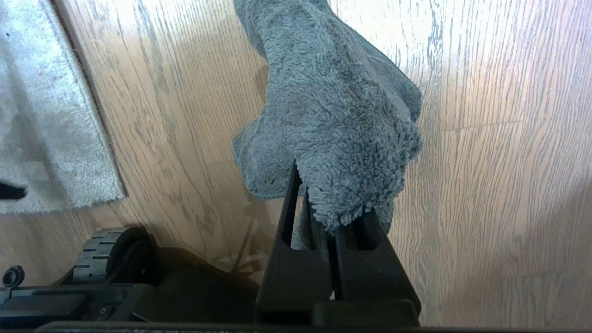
Depth-wise, of the point at (154, 110) and the point at (532, 235), the nearer is the point at (154, 110).
Depth-wise, of the point at (507, 141) and the point at (18, 22), the nearer is the point at (18, 22).
Depth-wise, of the point at (89, 288) and the point at (507, 139), the nearer is the point at (89, 288).
The estimated depth of the point at (103, 79) from the camera is 44.2 cm.
The point at (507, 141) and the point at (154, 110) are 56.6 cm apart.
